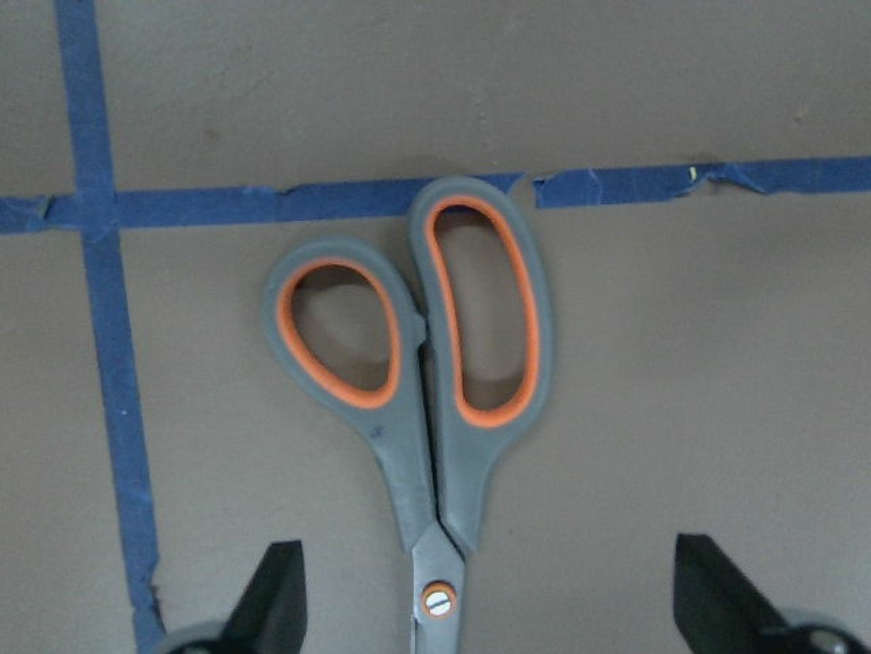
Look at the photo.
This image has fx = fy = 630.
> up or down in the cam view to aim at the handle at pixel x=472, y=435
Up.
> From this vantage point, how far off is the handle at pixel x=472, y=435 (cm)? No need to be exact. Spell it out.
Eighteen centimetres.
